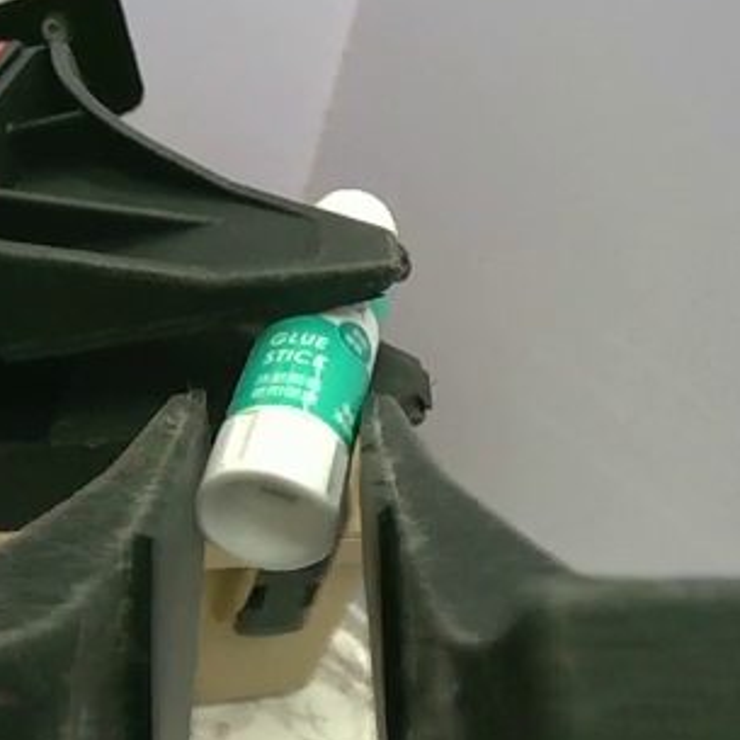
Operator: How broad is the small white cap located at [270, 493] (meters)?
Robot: Approximately 0.02 m.
